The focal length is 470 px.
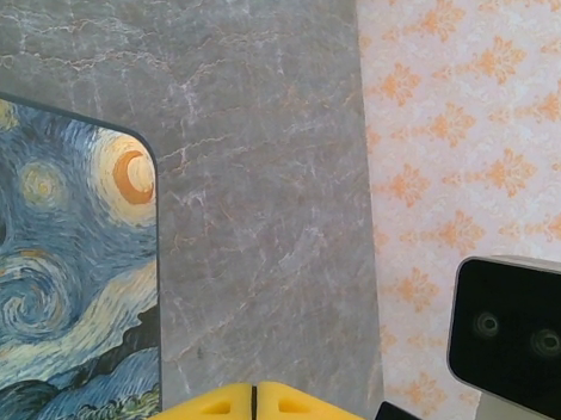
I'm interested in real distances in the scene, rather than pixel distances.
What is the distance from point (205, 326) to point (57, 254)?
183 mm

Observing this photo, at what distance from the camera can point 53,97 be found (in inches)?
8.85

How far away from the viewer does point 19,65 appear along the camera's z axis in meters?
0.211

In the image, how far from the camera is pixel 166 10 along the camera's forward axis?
0.999 ft

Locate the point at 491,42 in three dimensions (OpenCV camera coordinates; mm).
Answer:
(262, -209, 613)

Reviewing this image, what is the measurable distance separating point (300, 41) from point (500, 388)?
15.81 inches

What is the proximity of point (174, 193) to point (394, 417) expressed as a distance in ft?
0.611

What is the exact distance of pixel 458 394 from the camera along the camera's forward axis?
598 millimetres

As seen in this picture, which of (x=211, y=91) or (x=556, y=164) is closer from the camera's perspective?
(x=211, y=91)

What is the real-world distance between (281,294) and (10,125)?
0.296 meters

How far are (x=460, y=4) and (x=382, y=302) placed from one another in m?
0.405

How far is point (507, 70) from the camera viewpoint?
601 millimetres

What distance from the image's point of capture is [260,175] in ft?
1.267

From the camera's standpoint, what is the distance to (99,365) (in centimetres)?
14.6

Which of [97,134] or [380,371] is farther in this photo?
[380,371]

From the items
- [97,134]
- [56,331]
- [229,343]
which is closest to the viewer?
[56,331]

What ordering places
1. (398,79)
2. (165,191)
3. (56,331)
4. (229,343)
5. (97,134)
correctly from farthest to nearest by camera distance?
1. (398,79)
2. (229,343)
3. (165,191)
4. (97,134)
5. (56,331)

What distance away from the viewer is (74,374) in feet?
0.451

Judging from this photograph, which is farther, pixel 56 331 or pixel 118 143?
pixel 118 143

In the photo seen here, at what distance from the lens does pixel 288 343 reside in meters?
0.400

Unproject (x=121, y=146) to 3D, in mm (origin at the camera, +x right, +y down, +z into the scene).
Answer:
(-56, -23, 163)

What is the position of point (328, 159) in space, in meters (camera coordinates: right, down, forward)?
(0.051, -0.054, 0.511)

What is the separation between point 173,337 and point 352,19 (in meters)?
0.492
